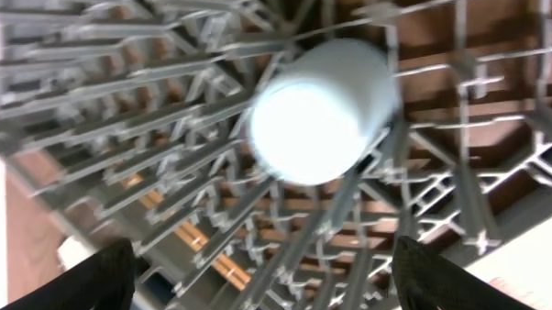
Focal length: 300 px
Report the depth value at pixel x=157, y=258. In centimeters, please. Approximately 32.2 cm.
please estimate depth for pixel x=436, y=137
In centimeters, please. Approximately 20.8 cm.
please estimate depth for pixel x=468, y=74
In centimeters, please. Approximately 17.8 cm.
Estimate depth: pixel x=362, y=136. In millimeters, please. Approximately 135 mm.
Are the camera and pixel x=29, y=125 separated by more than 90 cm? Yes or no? No.
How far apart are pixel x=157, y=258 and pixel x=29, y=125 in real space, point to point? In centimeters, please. Approximately 23.5 cm.
